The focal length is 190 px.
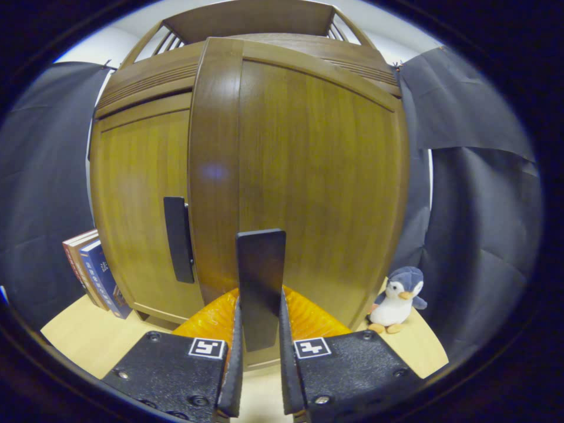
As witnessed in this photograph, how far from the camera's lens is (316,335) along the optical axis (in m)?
0.076

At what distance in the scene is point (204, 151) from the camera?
137mm

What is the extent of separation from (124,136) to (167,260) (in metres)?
0.268

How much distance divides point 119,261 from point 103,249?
5.4 cm

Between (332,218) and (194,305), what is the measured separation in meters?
0.322

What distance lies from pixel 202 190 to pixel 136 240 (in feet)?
0.790

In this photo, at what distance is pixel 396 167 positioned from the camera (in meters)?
0.225

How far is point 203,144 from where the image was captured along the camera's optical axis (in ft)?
0.444

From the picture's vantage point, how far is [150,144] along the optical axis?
221 mm

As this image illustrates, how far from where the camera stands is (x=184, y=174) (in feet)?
0.771

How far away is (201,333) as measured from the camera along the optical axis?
0.072 meters

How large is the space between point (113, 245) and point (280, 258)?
37.3 cm

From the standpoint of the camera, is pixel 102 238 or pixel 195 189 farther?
pixel 102 238

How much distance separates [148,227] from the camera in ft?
0.836

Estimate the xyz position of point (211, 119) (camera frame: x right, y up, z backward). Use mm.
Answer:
(-58, 90, -133)

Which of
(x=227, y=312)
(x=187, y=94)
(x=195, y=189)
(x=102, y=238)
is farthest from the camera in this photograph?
(x=102, y=238)

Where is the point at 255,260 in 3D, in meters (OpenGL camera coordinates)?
(-0.016, -0.034, -0.111)

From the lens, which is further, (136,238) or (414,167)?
(414,167)

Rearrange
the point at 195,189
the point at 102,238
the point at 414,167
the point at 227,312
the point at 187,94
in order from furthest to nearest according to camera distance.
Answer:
1. the point at 414,167
2. the point at 102,238
3. the point at 187,94
4. the point at 195,189
5. the point at 227,312

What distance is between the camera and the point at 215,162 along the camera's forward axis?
144 millimetres

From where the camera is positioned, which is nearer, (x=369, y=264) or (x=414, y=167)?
(x=369, y=264)

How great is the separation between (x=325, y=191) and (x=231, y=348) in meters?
0.192

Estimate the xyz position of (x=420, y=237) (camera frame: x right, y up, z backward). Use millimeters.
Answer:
(777, -154, -821)
